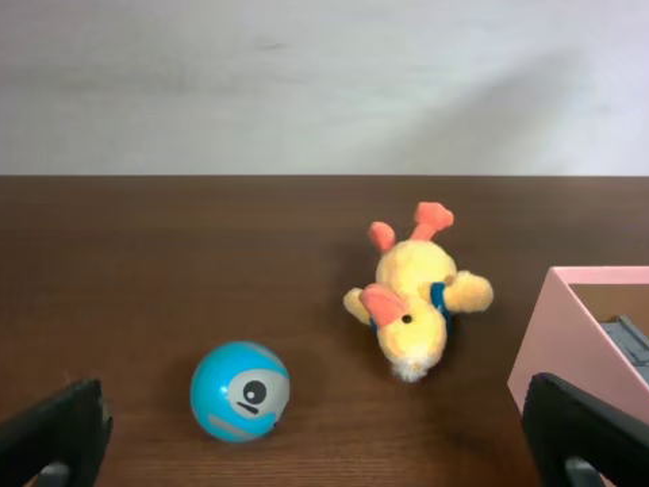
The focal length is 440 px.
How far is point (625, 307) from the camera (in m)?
0.263
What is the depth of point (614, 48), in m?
0.556
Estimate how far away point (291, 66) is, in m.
0.547
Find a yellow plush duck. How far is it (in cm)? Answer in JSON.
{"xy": [419, 291], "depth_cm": 32.7}
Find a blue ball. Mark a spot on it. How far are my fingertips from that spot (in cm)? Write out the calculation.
Where the fingertips would meet: pixel (316, 400), depth ≈ 9.5 cm
Blue ball: pixel (239, 387), depth ≈ 24.0 cm
Forward = object depth - fingertip depth = 24.0 - 9.5 = 14.5 cm
Right of the fingertips ≈ -4.3 cm
Down from the fingertips ≈ 4.4 cm
Total distance = √(forward² + right² + down²) = √(14.5² + (-4.3)² + 4.4²) = 15.8 cm
